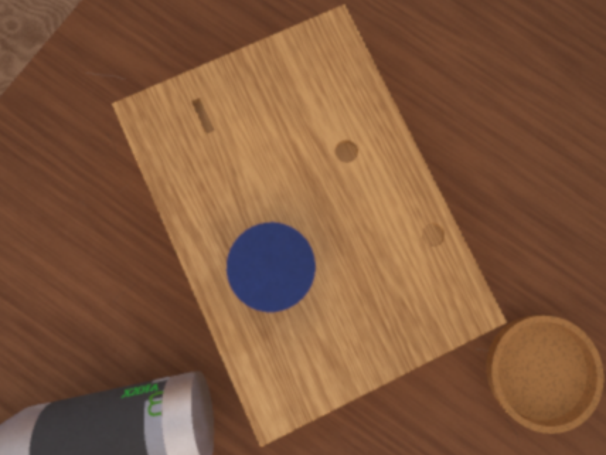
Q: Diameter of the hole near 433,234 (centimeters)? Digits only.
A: 1.3
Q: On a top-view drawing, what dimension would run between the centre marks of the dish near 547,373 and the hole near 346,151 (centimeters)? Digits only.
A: 17.9
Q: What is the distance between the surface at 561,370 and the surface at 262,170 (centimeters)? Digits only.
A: 22.2
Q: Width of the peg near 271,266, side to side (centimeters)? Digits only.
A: 4.5
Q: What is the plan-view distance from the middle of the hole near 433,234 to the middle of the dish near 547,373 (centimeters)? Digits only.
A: 11.1
